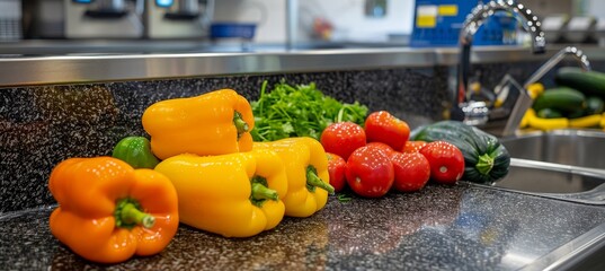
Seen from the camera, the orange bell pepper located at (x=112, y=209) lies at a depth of 0.728 metres.
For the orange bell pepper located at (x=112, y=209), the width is 0.091 metres.
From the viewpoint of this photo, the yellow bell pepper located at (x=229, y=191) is 0.777 metres away.
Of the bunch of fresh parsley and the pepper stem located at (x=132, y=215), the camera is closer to the pepper stem.
